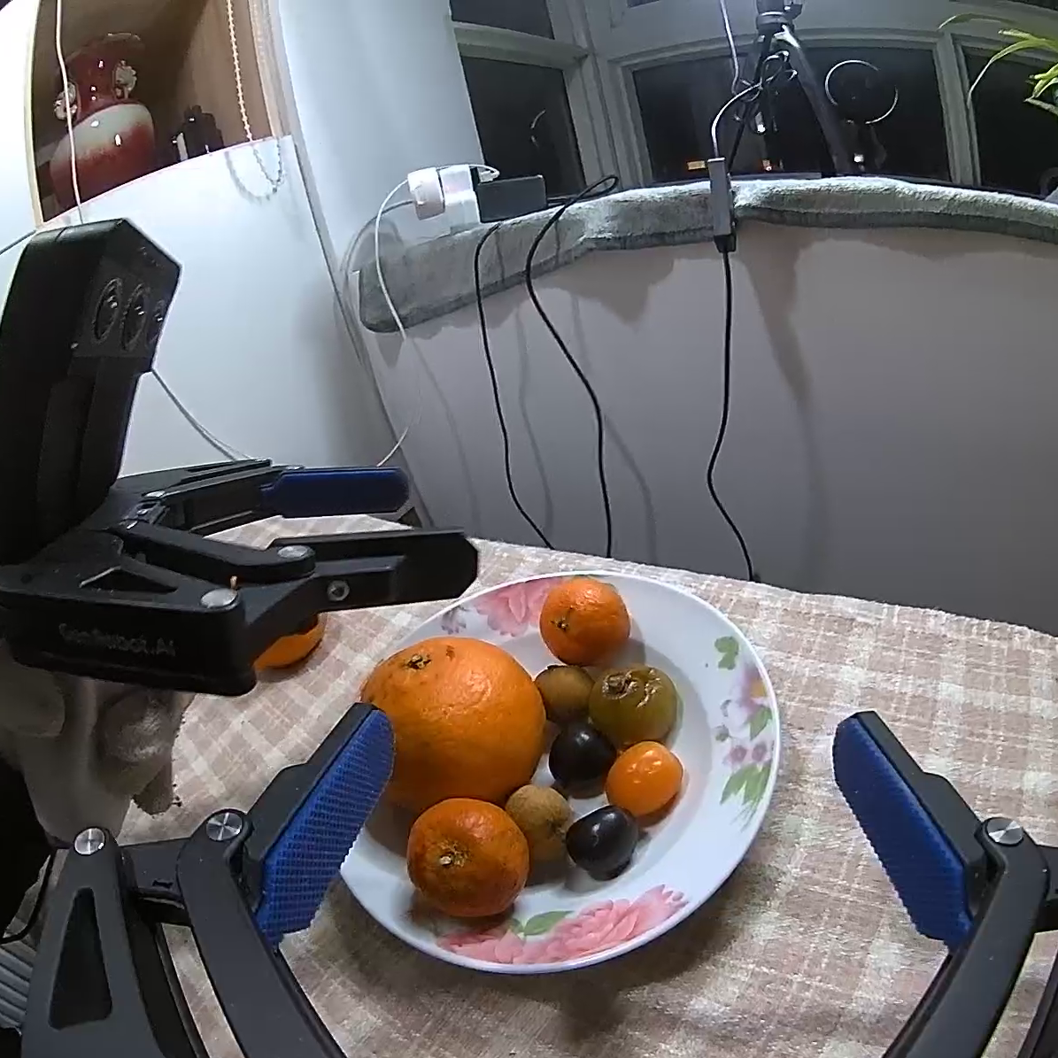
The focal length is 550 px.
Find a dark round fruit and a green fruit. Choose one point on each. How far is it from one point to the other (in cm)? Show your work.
Dark round fruit: pixel (603, 841), depth ≈ 15.9 cm
Green fruit: pixel (632, 705), depth ≈ 19.6 cm
Gap across the image ≈ 3.8 cm
Depth gap = 19.6 − 15.9 = 3.7 cm
Distance = √(gap across the image² + depth gap²) = √(3.8² + 3.7²) = 5.3 cm
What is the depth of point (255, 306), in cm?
44.1
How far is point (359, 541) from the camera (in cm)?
12.1
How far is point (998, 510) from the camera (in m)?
0.343
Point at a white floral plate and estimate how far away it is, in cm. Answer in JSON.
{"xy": [568, 921], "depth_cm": 14.1}
